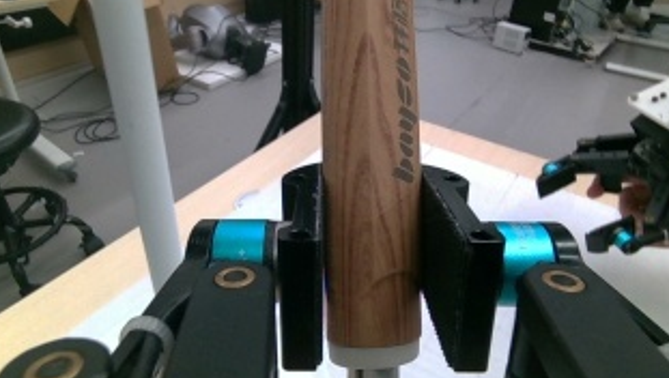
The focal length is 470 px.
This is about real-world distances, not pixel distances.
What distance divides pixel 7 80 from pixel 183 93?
785 mm

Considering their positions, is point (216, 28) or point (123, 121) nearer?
point (123, 121)

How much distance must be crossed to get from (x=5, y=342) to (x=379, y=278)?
43.8 cm

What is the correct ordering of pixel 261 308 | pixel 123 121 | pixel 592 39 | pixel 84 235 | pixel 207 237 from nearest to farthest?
pixel 261 308 → pixel 207 237 → pixel 123 121 → pixel 84 235 → pixel 592 39

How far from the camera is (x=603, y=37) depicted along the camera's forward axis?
3.173 metres

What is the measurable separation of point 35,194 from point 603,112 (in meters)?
2.484

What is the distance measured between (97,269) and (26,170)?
1507mm

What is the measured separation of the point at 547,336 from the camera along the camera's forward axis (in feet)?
0.205

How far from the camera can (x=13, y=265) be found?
3.810 feet

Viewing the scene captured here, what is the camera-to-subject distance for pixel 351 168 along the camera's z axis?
9.5 centimetres

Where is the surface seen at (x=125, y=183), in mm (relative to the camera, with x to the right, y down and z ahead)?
(-750, -19, 1659)

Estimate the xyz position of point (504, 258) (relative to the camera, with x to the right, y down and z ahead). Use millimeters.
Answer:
(27, 11, 76)

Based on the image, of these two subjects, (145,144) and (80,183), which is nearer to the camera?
(145,144)

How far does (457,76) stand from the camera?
264.2cm

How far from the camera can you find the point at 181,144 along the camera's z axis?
190.2cm

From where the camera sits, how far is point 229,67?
2495 mm

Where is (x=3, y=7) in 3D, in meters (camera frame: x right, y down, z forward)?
(-0.900, -0.494, 1.233)

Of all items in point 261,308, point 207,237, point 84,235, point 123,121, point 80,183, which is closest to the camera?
point 261,308

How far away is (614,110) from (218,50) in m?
2.087

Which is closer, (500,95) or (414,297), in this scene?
(414,297)

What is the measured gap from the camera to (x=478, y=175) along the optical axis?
2.116 feet

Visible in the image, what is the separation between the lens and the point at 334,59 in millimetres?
100

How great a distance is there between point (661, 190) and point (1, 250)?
59.98 inches
